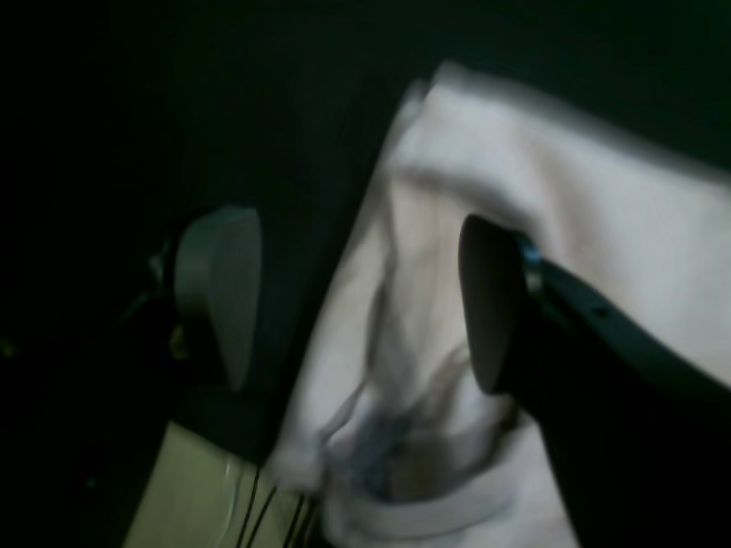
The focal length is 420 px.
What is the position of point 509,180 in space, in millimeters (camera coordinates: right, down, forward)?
(66, -43, 193)

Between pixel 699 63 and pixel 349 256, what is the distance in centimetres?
20.1

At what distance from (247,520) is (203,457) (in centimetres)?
4.0

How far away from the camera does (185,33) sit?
0.22 meters

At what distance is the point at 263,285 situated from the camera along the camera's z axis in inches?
8.55

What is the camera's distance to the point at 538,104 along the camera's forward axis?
0.21 metres

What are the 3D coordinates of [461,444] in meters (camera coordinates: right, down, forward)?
(0.046, 0.083, 0.203)

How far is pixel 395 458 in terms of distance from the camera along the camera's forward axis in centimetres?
20.6

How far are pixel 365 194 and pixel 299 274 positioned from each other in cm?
5.4

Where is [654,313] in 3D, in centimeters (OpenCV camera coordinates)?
(13.6, 1.8, 20.0)

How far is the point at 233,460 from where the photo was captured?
21.7 cm

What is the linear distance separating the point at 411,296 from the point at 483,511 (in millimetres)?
111

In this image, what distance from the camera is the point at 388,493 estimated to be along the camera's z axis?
206 mm

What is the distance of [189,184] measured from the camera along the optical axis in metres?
0.22

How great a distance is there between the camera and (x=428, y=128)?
19.5 centimetres

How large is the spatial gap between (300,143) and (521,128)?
0.11 metres

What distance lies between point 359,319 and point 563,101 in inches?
5.91

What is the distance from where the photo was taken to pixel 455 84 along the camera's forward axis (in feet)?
0.70
